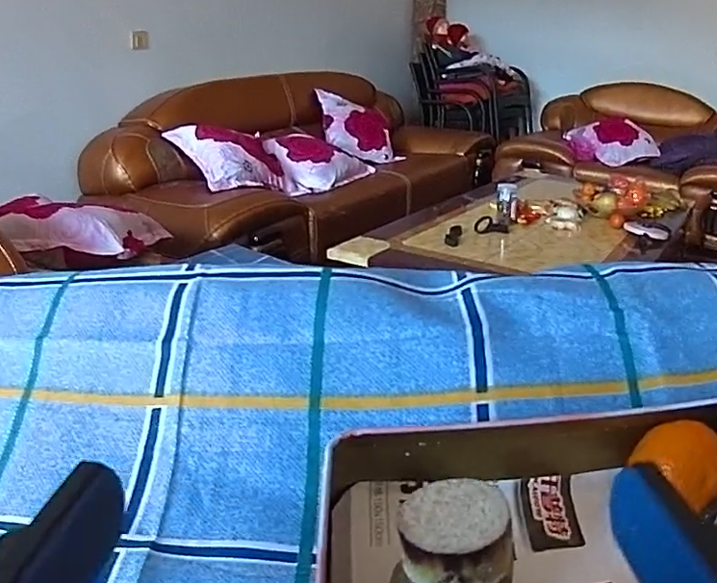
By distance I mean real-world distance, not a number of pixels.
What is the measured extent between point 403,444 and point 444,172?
2830 millimetres

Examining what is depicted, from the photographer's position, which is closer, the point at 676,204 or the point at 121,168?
the point at 676,204

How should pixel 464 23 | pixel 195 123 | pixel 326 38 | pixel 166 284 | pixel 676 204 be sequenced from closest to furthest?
pixel 166 284 → pixel 676 204 → pixel 195 123 → pixel 326 38 → pixel 464 23

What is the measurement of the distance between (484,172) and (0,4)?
2.668 meters

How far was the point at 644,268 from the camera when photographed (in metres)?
0.320

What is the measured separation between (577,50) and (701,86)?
906 mm

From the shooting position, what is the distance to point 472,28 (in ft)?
13.192

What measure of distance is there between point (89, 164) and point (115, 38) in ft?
1.988

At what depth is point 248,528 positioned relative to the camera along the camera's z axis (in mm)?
227

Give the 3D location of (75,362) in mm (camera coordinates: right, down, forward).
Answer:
(-151, 37, 287)

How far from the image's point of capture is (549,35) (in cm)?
375.3

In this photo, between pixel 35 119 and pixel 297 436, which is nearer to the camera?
pixel 297 436

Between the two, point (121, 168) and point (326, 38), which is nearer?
point (121, 168)

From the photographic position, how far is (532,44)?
3.833 m

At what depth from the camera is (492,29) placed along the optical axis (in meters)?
3.949

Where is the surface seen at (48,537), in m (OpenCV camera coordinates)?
(-0.048, 0.038, 0.077)

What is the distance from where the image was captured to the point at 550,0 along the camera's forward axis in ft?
12.002

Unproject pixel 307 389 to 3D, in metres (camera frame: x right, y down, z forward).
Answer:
(-0.024, 0.046, 0.276)

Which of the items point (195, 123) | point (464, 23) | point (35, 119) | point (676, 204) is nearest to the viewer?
point (676, 204)

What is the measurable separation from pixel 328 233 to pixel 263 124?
0.833 meters

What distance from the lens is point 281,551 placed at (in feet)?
0.710

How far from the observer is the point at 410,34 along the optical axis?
13.403 feet

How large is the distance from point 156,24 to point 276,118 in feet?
2.500
